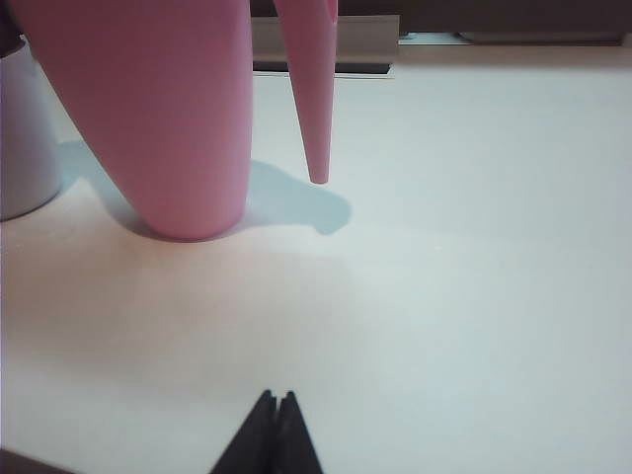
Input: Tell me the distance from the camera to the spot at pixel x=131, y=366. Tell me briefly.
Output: The depth is 26 centimeters.
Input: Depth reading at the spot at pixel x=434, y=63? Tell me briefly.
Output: That's 65 centimeters.
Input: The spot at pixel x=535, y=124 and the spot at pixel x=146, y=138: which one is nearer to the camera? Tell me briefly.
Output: The spot at pixel x=146, y=138, it seems.
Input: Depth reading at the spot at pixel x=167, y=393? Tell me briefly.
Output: Approximately 24 centimeters.
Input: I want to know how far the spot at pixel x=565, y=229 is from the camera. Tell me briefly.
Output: 33 centimeters, roughly.
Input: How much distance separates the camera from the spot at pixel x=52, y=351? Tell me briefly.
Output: That's 27 centimeters.
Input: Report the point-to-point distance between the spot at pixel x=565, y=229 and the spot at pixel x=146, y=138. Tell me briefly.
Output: 29 centimeters
